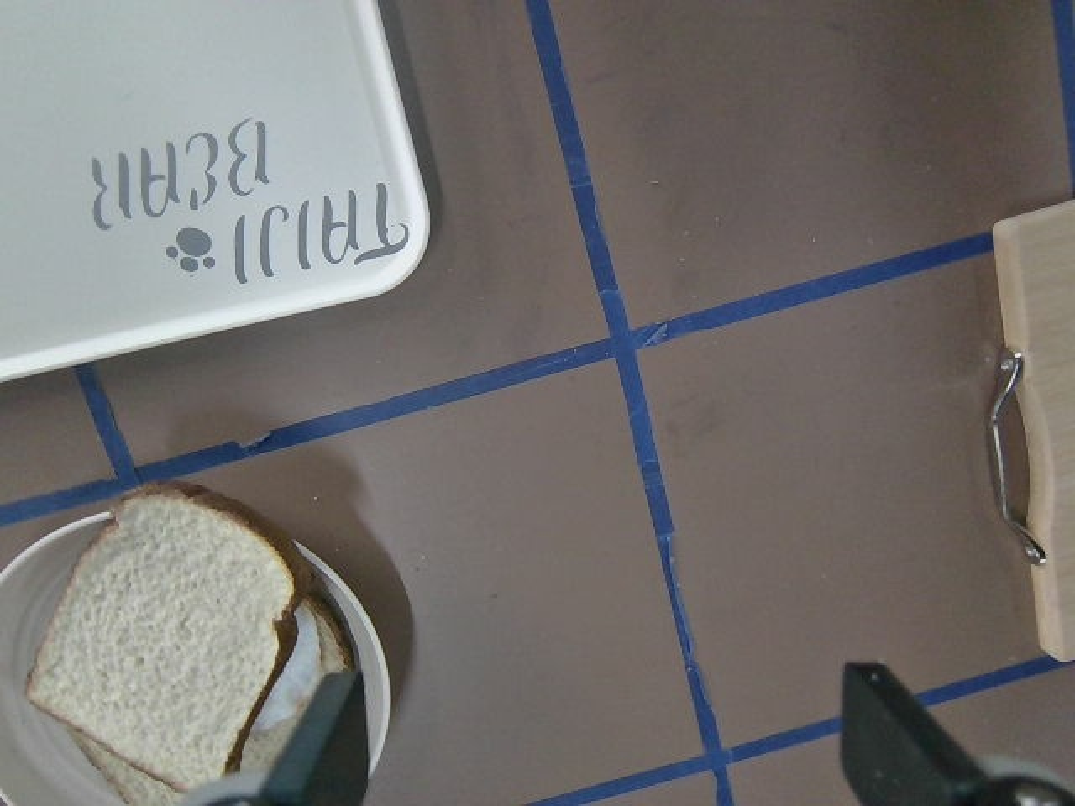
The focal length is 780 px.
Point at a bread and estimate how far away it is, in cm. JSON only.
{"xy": [170, 638], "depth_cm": 34.7}
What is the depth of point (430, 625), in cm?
40.2
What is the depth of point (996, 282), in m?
0.39
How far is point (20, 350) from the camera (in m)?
0.36
